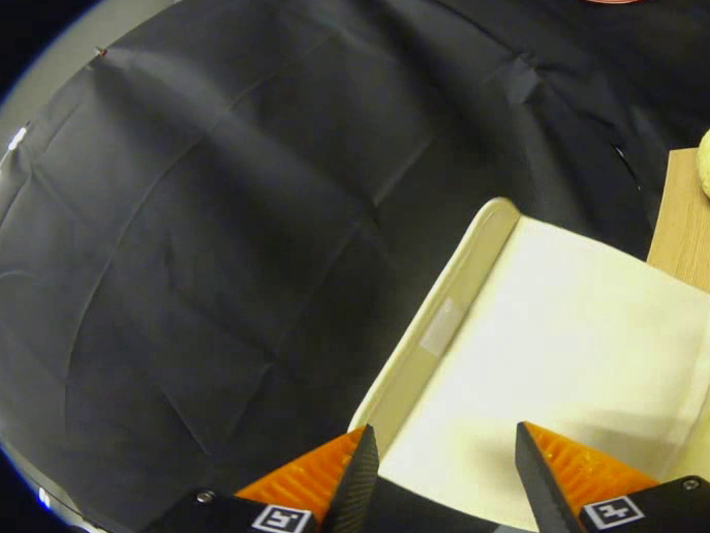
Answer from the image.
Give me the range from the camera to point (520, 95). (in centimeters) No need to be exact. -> The depth is 65cm.
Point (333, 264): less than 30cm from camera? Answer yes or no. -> no
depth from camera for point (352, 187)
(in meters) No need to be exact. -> Looks like 0.62m.
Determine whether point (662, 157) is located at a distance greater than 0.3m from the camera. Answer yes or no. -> yes
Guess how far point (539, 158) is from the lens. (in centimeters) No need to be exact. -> Estimated at 70cm.
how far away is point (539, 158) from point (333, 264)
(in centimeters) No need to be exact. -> About 57cm apart.
